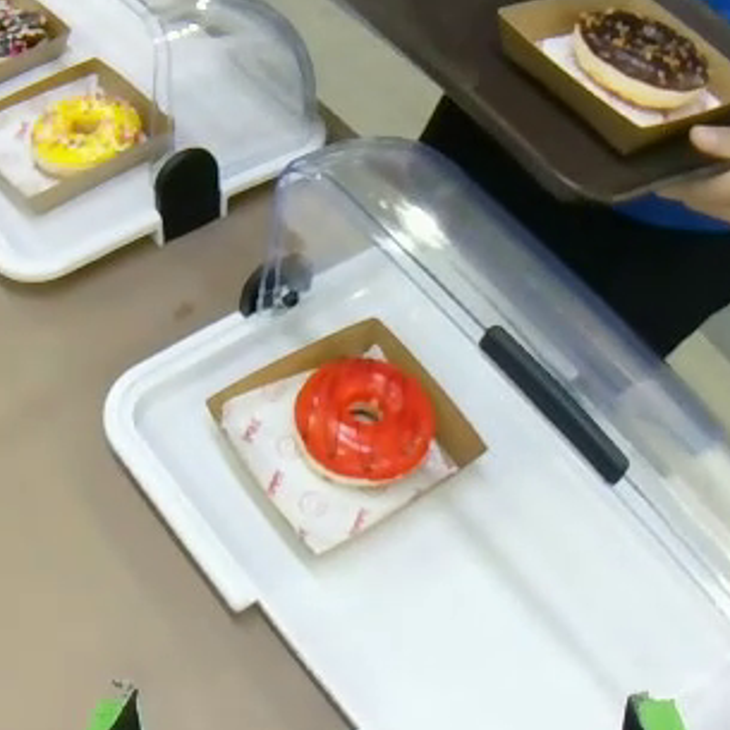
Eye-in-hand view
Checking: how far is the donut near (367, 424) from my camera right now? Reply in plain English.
I'd say 55.9 cm.
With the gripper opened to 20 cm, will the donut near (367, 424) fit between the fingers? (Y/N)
Y
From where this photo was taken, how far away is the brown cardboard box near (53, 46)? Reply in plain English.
It's about 71.1 cm away.
